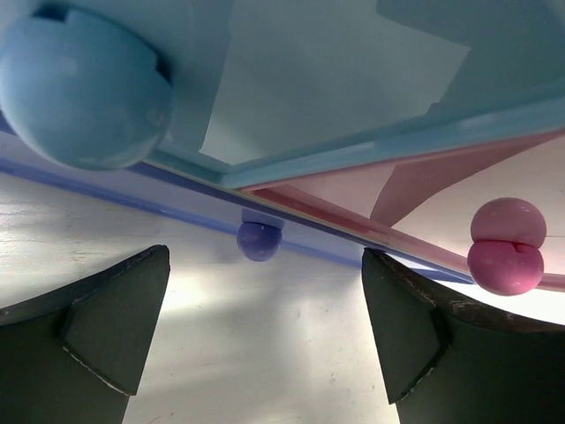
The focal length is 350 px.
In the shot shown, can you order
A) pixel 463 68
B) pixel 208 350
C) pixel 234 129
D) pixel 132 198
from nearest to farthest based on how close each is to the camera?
pixel 463 68, pixel 234 129, pixel 132 198, pixel 208 350

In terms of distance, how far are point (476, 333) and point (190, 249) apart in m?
0.135

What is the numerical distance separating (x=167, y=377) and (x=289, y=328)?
7.3 cm

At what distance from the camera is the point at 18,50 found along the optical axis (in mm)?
45

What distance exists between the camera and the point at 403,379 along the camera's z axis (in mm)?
101

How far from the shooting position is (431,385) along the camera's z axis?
82mm

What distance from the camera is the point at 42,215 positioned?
0.138 m

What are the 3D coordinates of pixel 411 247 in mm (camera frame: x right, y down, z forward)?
(53, 13, 134)

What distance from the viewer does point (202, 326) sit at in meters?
0.175

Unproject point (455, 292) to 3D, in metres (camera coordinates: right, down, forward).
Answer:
(0.048, 0.021, 0.092)

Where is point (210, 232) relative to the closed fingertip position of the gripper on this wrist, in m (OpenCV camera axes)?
(-0.028, -0.008, 0.029)

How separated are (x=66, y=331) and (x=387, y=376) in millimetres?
96

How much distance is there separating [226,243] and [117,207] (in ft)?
0.185

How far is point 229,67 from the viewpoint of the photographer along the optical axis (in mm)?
53

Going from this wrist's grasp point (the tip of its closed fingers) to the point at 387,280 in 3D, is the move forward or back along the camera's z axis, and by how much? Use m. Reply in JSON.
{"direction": "back", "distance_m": 0.035}

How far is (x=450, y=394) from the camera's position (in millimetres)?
73

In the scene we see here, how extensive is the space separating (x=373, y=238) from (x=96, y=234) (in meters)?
0.116

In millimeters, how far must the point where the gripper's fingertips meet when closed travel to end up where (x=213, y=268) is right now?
42

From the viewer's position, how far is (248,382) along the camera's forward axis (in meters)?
0.188

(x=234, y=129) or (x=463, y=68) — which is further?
(x=234, y=129)

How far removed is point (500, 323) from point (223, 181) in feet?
0.233

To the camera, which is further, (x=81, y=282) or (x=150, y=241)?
(x=150, y=241)

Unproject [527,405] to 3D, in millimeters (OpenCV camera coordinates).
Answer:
(41, 31, 55)

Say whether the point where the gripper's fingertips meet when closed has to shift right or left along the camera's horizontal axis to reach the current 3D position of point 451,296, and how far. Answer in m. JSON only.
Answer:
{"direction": "right", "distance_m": 0.051}

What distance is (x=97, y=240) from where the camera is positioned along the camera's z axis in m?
0.149

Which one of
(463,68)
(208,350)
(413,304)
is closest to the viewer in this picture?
(463,68)
